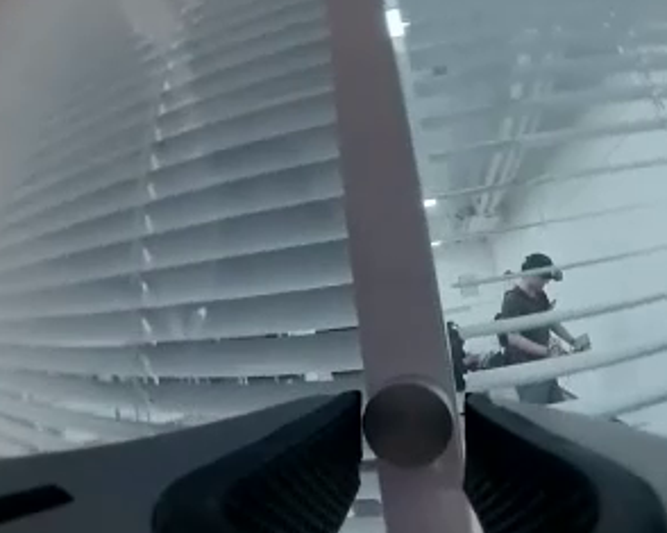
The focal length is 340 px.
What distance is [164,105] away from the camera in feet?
0.79

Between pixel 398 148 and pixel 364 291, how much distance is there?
64 millimetres

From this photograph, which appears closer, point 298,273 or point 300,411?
point 300,411

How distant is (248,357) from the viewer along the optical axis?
7.37 inches

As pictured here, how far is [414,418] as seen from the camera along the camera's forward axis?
118 mm

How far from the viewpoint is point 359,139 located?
0.15m

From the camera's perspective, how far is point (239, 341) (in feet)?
0.62

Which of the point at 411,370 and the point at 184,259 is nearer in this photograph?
the point at 411,370

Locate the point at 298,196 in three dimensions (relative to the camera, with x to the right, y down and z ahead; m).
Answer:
(-0.020, -0.039, 0.191)

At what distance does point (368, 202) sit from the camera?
144mm

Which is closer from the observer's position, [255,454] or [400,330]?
[255,454]

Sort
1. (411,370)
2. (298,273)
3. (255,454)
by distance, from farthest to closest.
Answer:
(298,273) > (411,370) > (255,454)

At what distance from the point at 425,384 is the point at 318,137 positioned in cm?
14.6

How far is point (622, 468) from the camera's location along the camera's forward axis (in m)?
0.05

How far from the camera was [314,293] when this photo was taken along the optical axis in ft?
0.59

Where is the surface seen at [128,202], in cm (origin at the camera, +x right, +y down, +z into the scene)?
(-14.9, -4.2, 23.6)

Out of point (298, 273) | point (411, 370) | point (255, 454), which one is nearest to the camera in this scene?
point (255, 454)

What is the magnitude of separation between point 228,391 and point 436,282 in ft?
0.43

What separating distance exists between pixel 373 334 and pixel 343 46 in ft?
0.49

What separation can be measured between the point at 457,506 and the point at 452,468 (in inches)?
0.61

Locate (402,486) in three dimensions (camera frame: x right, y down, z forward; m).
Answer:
(0.024, 0.090, 0.127)

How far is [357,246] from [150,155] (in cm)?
18.6

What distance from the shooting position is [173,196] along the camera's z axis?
222mm
